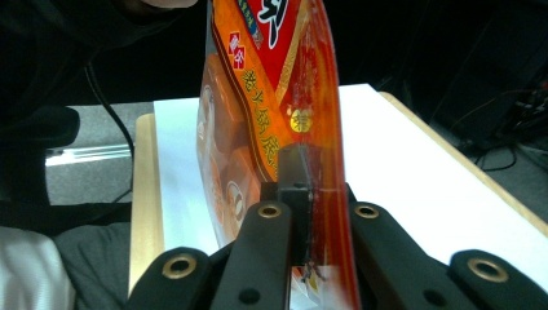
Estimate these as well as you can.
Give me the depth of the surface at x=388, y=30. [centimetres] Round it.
146 centimetres
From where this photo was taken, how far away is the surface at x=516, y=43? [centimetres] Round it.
127 centimetres
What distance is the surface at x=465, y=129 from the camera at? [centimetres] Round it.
158 centimetres
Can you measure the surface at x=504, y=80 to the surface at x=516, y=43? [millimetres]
168 millimetres
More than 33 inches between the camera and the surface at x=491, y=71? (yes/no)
yes
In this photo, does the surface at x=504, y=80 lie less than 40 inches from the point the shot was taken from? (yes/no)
no
